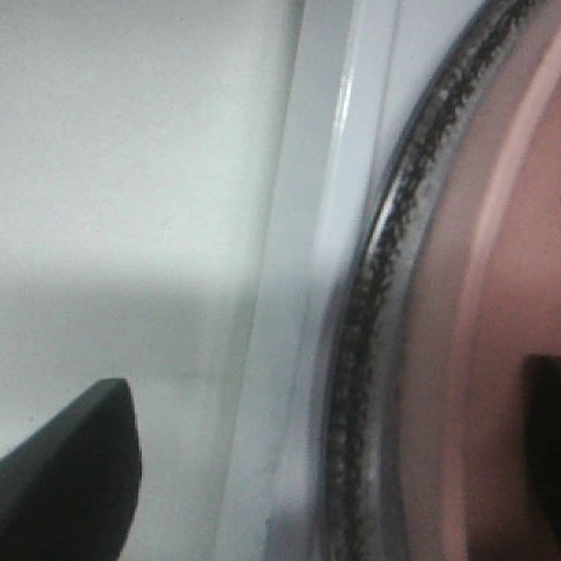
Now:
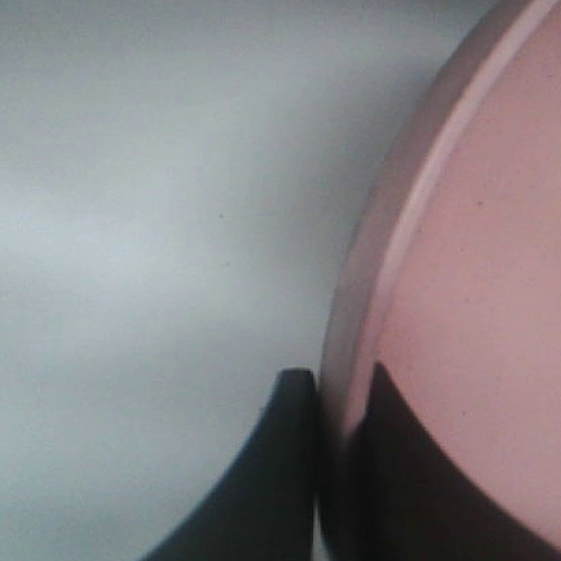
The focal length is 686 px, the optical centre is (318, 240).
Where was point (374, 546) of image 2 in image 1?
on the gripper
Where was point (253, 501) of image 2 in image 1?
on the gripper
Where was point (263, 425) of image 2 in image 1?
on the gripper
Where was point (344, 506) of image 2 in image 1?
on the gripper
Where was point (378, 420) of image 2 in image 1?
on the gripper
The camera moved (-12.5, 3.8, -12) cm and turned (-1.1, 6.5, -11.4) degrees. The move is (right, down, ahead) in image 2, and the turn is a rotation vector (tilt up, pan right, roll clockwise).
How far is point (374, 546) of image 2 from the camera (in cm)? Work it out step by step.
Match in image 1: it moves with the camera, so can't triangulate
Estimated depth: about 8.2 cm
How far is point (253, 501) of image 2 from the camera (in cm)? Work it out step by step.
Match in image 1: it moves with the camera, so can't triangulate
Estimated depth: about 7.8 cm
